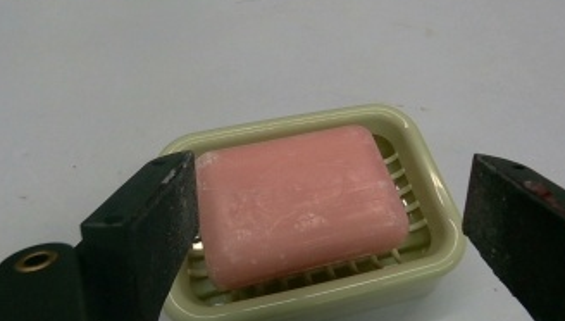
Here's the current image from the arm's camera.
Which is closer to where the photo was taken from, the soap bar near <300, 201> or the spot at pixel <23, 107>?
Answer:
I'd say the soap bar near <300, 201>.
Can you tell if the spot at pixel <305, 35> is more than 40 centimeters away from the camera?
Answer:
No
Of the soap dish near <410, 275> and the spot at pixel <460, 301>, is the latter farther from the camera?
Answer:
Yes
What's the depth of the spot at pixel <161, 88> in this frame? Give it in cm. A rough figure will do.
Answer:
23 centimeters from the camera.
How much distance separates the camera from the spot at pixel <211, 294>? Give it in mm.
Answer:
141 millimeters.
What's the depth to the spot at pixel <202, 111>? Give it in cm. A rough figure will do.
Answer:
Approximately 22 centimeters.
